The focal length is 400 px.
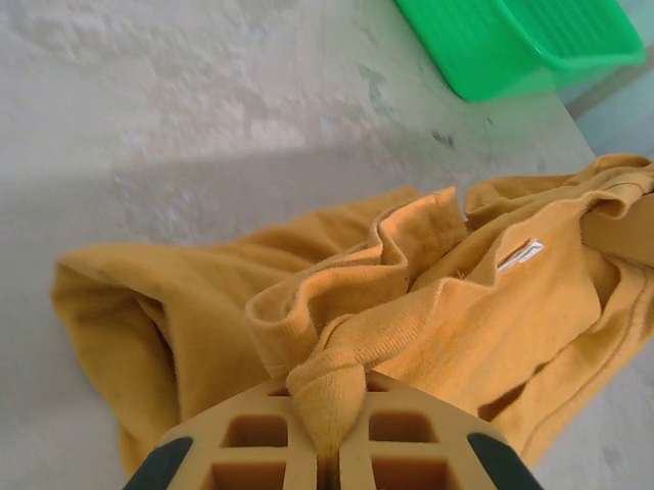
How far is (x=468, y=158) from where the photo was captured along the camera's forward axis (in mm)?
399

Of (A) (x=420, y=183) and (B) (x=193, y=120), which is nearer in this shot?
(B) (x=193, y=120)

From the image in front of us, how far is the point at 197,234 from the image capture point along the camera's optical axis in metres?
0.229

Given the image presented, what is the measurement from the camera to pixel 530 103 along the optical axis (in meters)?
0.526

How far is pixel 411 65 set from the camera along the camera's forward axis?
417mm

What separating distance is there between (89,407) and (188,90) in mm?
198

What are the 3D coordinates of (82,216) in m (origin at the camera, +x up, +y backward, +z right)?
(0.013, -0.202, -0.123)

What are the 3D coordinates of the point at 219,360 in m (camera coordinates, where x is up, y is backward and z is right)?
(-0.049, -0.165, -0.043)

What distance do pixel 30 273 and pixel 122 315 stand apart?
4.7 cm

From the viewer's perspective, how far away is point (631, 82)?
57.1cm

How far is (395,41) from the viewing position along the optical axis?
1.384ft

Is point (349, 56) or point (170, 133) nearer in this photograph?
point (170, 133)

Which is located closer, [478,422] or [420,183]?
[478,422]

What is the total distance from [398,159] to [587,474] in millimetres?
288

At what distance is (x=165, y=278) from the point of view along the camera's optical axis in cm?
16.7

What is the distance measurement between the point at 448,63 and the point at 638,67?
1.156 feet

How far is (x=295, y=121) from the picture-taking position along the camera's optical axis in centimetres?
30.2

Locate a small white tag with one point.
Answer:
(519, 253)
